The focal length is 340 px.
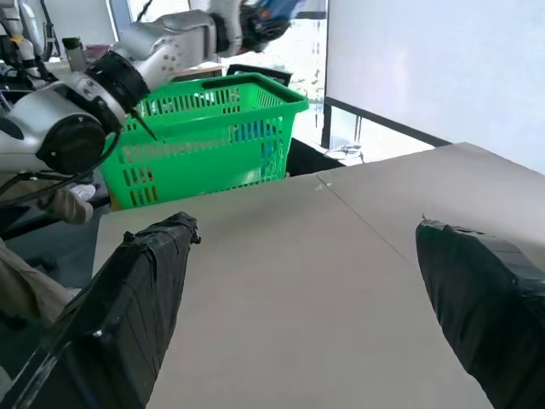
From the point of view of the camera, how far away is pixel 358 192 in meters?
0.540

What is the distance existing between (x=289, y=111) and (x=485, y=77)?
46.9 cm

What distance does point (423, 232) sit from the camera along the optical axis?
97 mm

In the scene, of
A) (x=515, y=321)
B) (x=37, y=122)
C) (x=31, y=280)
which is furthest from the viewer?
(x=31, y=280)

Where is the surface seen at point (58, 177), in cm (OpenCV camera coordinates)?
(-20.8, -2.8, 32.8)

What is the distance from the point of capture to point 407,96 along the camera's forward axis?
2.934ft

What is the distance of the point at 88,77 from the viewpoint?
328 mm

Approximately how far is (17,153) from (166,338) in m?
0.307

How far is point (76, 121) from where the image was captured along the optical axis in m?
0.307

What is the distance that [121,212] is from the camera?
52.3 centimetres

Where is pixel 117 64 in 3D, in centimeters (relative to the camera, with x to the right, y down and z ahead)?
(-15.4, -14.4, 33.7)

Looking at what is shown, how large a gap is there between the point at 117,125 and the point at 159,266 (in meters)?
0.318

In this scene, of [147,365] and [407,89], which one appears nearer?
[147,365]

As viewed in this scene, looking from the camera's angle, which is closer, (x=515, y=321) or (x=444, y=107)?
(x=515, y=321)

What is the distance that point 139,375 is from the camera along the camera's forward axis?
0.209ft

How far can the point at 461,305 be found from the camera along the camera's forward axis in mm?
77

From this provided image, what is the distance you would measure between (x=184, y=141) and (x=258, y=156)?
5.47 inches

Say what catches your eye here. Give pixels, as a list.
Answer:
- tabletop [247, 234]
